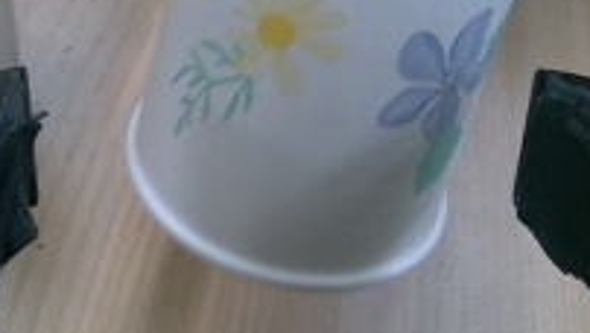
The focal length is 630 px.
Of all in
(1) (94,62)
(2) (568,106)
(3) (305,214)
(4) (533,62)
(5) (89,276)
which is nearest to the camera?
(2) (568,106)

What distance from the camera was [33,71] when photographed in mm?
199

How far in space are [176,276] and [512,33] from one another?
0.574 feet

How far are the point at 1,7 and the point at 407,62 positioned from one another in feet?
0.352

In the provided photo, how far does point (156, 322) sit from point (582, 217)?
128 mm

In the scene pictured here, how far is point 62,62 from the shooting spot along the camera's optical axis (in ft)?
0.668

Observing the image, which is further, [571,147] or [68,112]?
[68,112]

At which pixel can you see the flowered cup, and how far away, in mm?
[340, 39], 89 mm

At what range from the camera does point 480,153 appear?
242 mm

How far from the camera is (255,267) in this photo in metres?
0.116

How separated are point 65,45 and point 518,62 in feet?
0.587

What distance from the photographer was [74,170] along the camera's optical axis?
0.191m

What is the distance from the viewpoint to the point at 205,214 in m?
0.114

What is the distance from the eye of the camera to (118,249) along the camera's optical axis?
0.611 feet

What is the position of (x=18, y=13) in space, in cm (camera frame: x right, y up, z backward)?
(-9.6, 5.3, -20.6)

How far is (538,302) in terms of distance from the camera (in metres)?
0.224

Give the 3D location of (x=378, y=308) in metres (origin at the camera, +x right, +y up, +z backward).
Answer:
(0.025, -0.043, -0.205)

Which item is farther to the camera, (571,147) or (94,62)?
(94,62)
